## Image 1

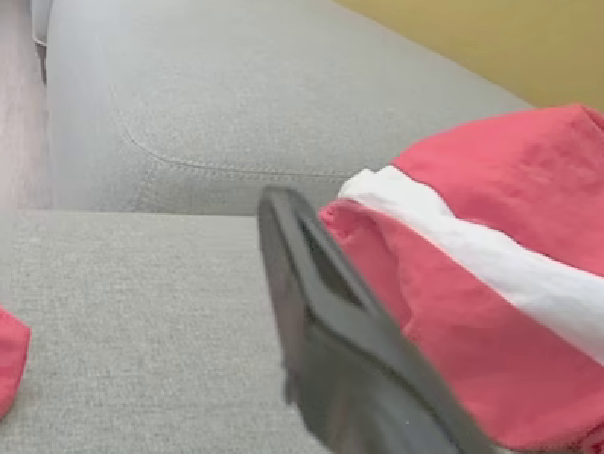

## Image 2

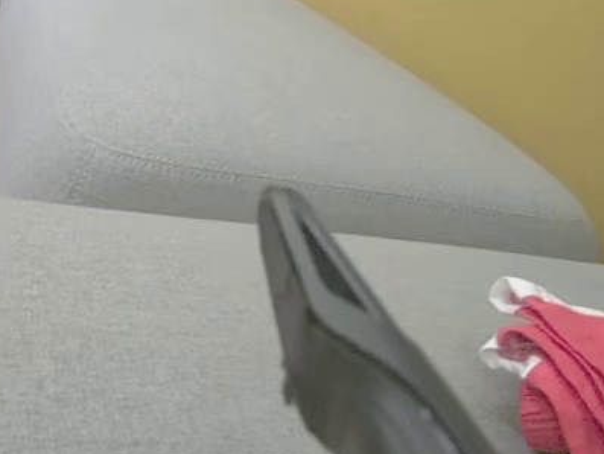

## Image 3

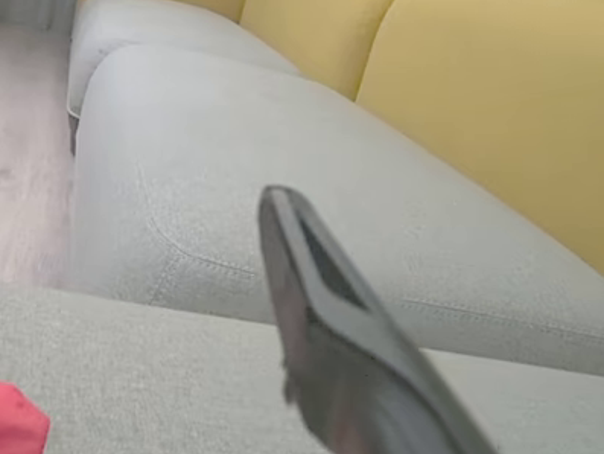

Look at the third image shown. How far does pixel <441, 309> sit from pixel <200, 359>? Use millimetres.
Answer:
394 millimeters
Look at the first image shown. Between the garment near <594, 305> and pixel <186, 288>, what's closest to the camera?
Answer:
the garment near <594, 305>
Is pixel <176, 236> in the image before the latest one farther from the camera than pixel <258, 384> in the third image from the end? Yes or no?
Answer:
yes
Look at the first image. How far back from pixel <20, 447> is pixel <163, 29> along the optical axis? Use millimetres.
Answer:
716 millimeters
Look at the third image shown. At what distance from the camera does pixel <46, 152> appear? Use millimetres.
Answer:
1750 millimeters
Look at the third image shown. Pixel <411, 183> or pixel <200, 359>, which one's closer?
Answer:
pixel <200, 359>
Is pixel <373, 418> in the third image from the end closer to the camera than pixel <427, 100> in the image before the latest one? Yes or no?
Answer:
yes
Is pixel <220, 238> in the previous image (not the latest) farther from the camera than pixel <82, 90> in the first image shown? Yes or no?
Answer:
no
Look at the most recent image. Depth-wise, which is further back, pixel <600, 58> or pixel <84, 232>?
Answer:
pixel <600, 58>
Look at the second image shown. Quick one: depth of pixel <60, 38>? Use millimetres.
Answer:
792 millimeters
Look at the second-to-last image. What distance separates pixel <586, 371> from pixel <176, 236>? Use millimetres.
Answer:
197 millimeters
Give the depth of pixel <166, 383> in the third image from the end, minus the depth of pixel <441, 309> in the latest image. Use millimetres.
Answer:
-465 millimeters
